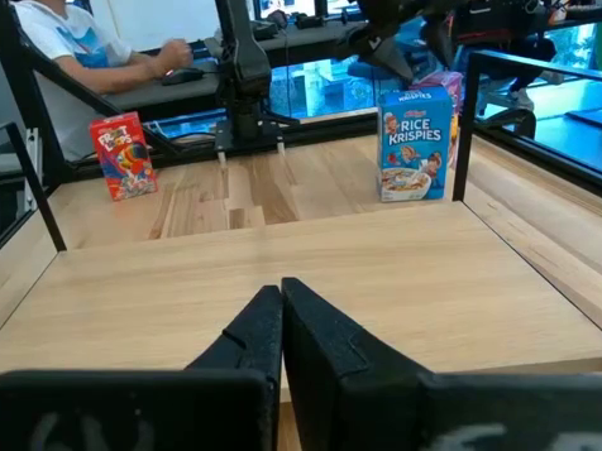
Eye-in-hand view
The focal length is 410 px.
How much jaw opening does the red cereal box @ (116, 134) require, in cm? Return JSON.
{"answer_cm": 7.4}
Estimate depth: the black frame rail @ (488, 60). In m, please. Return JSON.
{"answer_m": 0.319}
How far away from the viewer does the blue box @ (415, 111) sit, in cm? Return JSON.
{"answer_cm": 45.0}
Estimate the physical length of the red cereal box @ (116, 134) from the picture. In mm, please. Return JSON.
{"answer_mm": 125}
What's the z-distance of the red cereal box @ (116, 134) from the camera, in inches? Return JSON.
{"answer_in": 24.0}
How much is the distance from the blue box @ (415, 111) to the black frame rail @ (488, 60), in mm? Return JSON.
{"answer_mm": 131}
